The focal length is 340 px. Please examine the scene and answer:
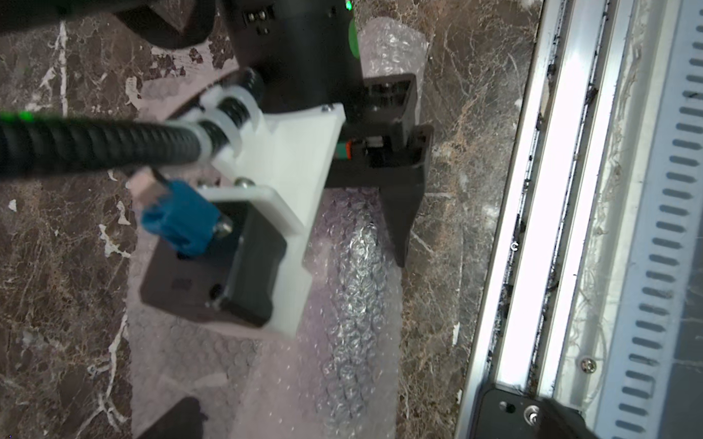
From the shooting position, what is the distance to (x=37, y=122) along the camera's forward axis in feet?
0.209

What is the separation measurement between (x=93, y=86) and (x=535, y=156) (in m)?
0.374

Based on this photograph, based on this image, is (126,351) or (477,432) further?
(126,351)

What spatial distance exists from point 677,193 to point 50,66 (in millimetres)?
518

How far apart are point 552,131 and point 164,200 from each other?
0.256 metres

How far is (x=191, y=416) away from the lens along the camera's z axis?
3.49 inches

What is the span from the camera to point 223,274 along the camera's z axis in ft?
0.320

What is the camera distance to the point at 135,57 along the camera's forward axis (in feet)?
1.013

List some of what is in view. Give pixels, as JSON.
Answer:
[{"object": "bubble wrap roll", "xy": [349, 296]}]

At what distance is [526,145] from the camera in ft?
0.818

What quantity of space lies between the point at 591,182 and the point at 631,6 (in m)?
0.124

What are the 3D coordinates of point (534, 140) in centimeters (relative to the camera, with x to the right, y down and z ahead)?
(13.6, -5.4, 24.9)

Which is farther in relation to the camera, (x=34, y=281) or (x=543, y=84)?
(x=34, y=281)

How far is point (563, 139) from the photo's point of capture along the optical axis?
9.64 inches

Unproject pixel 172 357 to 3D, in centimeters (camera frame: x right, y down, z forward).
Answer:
(-14.6, 10.7, 28.9)

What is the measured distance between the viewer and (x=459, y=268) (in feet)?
0.831

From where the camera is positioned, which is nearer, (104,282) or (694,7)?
(694,7)

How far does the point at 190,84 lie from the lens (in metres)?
0.299
